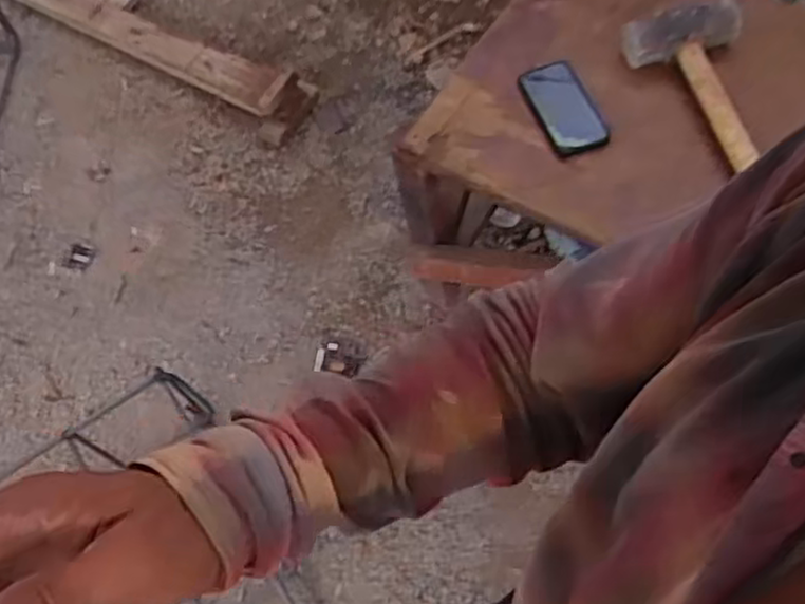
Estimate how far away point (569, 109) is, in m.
1.133
